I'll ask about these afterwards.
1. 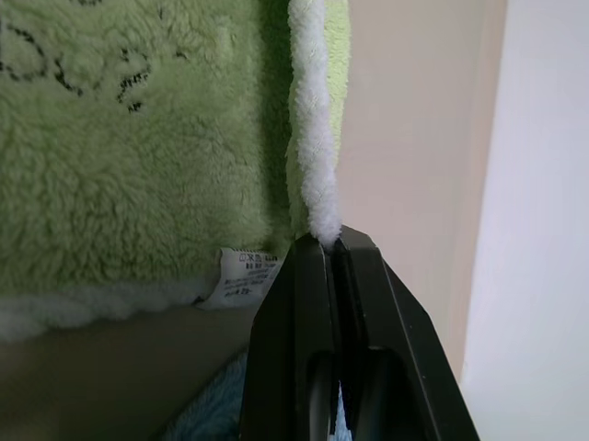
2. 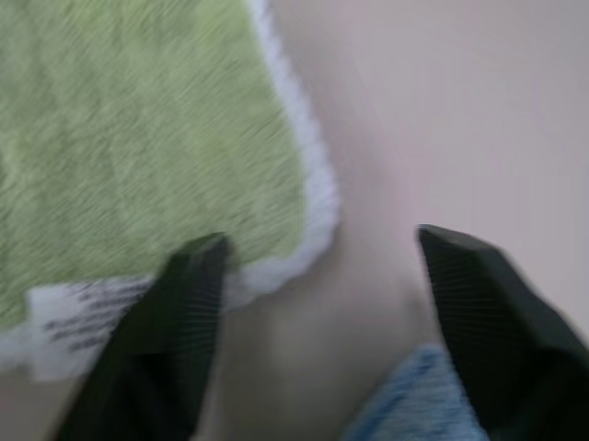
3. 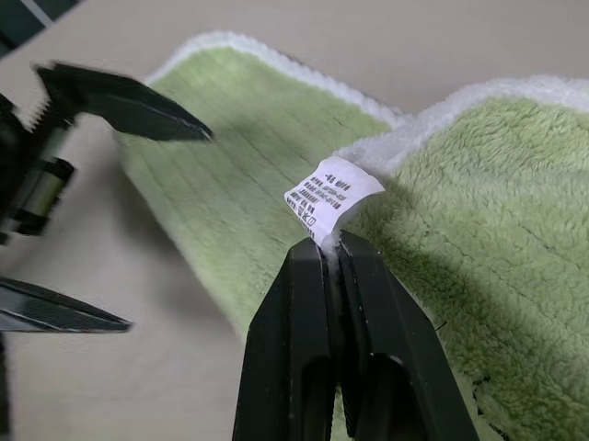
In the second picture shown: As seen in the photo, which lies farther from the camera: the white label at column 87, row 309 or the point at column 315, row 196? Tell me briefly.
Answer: It's the point at column 315, row 196.
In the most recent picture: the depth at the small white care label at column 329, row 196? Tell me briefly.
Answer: Close to 9.8 cm.
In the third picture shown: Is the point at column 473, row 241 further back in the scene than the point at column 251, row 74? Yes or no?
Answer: no
